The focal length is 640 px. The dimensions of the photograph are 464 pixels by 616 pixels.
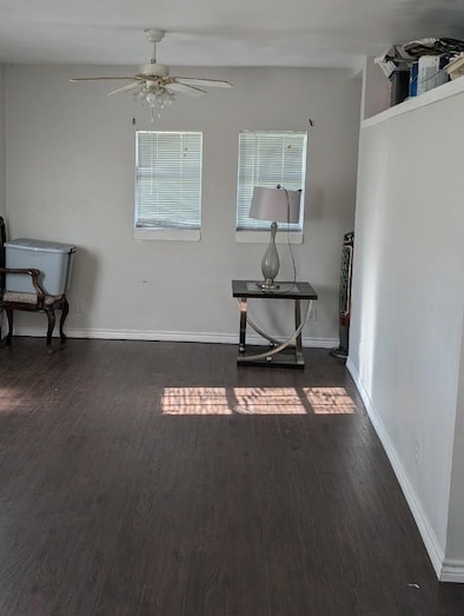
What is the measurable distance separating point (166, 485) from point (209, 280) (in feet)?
9.26

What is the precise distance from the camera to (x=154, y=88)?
3999 mm

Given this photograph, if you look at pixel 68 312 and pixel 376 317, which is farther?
pixel 68 312

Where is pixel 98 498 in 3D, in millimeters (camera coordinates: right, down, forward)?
(-671, 946, 3271)

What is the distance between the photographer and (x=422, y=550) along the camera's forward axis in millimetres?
3001

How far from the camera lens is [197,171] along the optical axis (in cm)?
582

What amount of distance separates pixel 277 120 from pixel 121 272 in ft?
6.58

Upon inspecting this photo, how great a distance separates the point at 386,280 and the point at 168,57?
2631mm

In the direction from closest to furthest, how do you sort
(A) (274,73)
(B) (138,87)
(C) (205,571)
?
(C) (205,571) → (B) (138,87) → (A) (274,73)

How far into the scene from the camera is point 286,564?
9.34 ft

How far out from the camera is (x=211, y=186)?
229 inches

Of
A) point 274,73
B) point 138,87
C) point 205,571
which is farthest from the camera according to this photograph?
point 274,73

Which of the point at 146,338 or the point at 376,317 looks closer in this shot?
the point at 376,317

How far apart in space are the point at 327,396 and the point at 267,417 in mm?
659

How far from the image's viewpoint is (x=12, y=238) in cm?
589

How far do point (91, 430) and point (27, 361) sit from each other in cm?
156

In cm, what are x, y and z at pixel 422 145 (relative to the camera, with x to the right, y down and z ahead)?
(94, -81, 320)

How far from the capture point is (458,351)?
2596 mm

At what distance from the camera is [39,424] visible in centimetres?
411

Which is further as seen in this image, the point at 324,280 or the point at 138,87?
the point at 324,280

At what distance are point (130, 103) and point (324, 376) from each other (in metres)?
2.96

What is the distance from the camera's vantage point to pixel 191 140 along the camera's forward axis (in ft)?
18.9

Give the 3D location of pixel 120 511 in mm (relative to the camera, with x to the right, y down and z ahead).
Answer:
(-540, 973, 3167)
